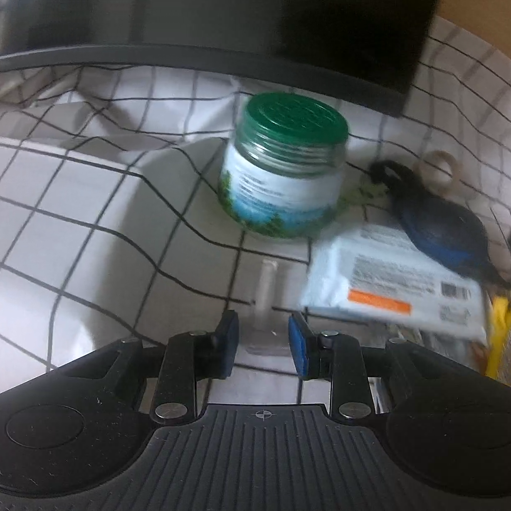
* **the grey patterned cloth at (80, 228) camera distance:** 144 mm
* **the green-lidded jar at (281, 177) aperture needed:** 73 mm
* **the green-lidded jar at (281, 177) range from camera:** 168 mm
